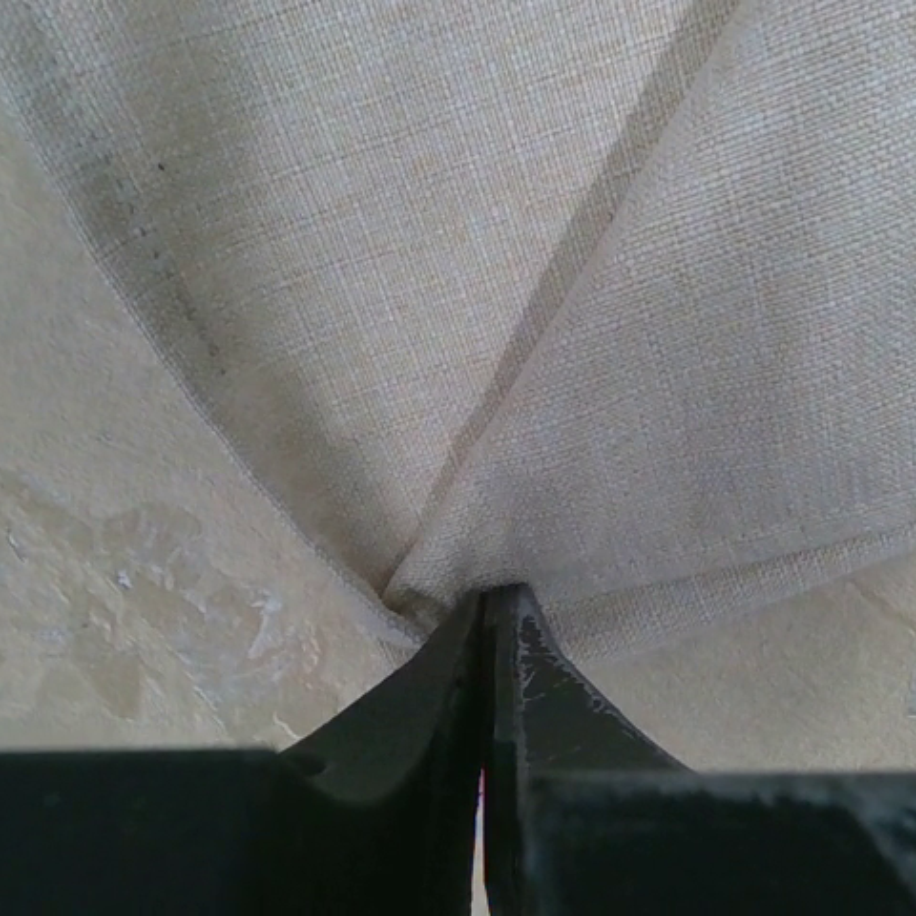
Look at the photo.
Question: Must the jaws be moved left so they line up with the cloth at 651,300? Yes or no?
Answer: no

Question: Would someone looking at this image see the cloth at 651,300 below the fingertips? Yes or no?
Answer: no

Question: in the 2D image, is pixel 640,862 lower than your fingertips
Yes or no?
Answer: yes

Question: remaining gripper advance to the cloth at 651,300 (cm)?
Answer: 2.3

